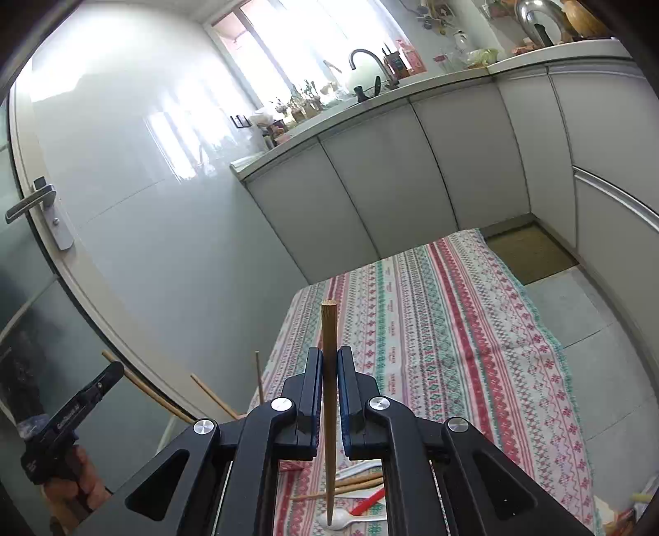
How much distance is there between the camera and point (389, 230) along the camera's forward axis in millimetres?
1098

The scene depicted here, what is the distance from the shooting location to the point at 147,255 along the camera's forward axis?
0.563 m

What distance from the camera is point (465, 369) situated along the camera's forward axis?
13.88 inches

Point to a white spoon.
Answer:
[342, 520]

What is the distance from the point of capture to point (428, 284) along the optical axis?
561mm

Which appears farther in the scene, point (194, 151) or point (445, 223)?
point (445, 223)

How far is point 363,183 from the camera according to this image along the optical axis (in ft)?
3.243

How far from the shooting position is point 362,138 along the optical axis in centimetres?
87.3

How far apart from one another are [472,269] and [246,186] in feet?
3.297

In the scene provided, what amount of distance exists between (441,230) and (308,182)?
62.7 cm

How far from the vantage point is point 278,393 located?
51.0cm

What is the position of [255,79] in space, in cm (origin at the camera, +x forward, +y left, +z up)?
(125.3, 52.2, 146.1)

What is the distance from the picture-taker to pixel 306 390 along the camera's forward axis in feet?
0.289

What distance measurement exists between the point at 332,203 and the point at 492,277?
2.545ft

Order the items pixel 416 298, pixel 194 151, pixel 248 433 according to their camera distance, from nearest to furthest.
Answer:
pixel 248 433 → pixel 416 298 → pixel 194 151

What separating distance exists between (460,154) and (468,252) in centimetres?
56.3

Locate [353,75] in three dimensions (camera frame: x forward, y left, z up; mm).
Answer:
(925, -111, 1067)

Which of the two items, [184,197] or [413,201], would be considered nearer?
[184,197]
